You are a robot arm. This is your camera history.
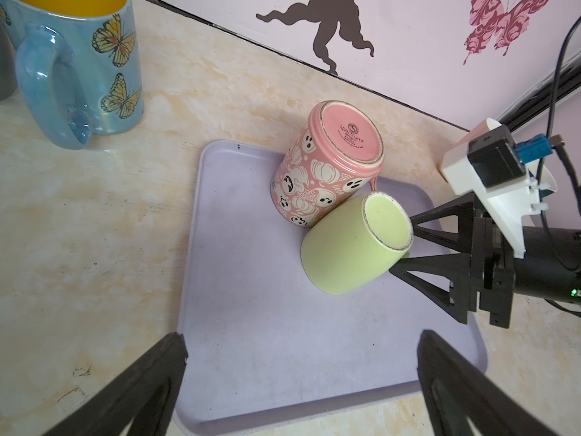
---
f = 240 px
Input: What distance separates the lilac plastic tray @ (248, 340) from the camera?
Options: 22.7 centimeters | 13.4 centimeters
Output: 22.7 centimeters
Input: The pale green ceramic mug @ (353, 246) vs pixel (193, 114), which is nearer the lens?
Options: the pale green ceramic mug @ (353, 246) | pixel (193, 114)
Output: the pale green ceramic mug @ (353, 246)
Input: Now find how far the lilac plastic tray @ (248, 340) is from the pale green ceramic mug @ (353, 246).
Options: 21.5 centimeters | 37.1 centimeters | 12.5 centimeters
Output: 12.5 centimeters
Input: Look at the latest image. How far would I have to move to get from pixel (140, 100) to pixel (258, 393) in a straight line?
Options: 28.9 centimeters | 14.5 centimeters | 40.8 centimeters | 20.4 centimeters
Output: 28.9 centimeters
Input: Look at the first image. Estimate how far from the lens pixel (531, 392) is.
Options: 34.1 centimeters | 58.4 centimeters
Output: 34.1 centimeters
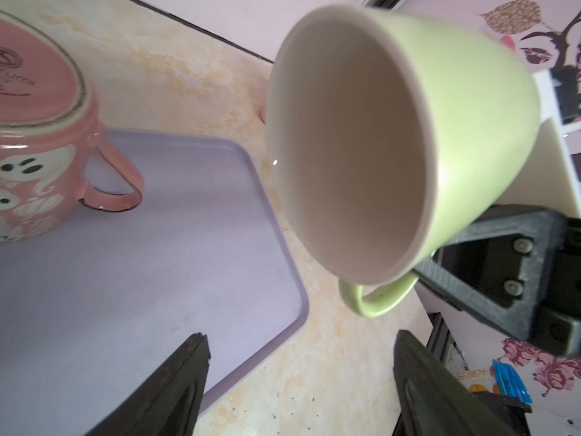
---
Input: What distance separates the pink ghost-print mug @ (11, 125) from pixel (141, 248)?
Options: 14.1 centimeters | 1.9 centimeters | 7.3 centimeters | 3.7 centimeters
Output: 14.1 centimeters
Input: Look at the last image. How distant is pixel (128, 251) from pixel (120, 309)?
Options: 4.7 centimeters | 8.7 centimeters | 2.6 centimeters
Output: 4.7 centimeters
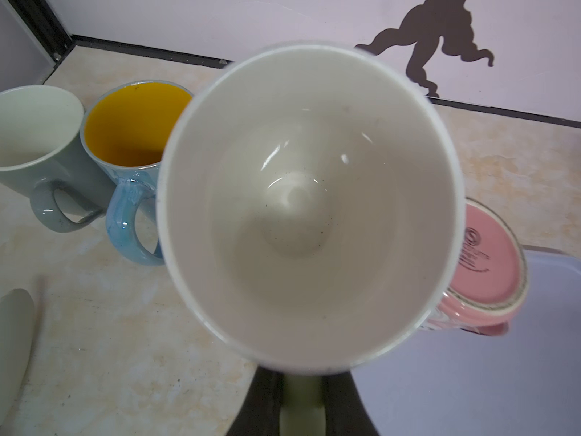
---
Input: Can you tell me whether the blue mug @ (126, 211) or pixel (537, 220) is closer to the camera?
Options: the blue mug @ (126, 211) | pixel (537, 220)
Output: the blue mug @ (126, 211)
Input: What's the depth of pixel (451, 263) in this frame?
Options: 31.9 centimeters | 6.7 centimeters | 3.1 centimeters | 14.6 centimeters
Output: 6.7 centimeters
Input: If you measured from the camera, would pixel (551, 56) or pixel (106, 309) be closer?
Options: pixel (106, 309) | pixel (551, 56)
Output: pixel (106, 309)
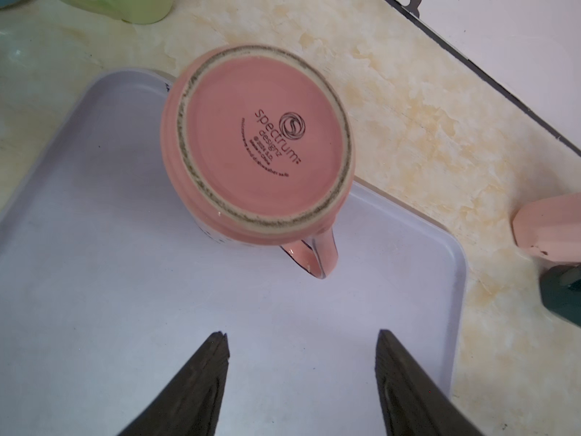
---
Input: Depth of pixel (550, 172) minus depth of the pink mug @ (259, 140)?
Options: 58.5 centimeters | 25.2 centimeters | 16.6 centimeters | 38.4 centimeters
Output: 25.2 centimeters
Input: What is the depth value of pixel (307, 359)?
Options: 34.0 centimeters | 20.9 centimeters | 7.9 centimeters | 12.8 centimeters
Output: 20.9 centimeters
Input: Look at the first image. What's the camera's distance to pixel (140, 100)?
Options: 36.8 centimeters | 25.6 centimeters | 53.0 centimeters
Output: 25.6 centimeters
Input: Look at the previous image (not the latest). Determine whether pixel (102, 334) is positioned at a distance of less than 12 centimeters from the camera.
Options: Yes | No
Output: No
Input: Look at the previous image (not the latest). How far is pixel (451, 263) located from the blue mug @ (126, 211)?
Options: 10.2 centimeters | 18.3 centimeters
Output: 18.3 centimeters
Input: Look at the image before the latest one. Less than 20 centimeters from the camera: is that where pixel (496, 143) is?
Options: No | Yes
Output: No
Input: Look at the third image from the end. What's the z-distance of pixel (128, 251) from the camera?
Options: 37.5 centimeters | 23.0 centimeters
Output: 23.0 centimeters
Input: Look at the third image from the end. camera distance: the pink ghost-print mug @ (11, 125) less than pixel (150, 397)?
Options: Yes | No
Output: No
